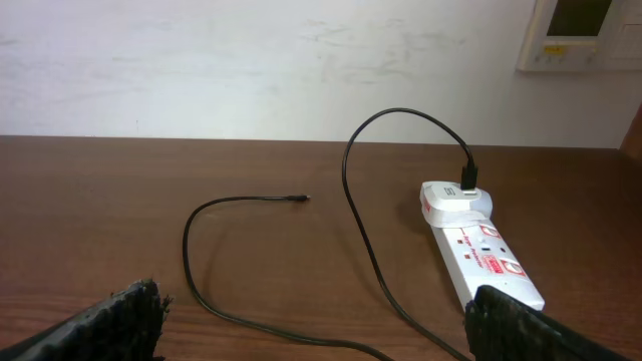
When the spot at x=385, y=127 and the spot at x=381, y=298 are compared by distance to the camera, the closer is the spot at x=381, y=298.
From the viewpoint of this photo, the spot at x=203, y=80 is 22.7 inches away.
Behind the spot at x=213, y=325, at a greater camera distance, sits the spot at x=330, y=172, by 9.5 inches.
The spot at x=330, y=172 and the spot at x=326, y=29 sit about 9.3 inches from each other.
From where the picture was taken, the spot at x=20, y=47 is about 21.8 inches away.
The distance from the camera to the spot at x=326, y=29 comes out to 21.0 inches.
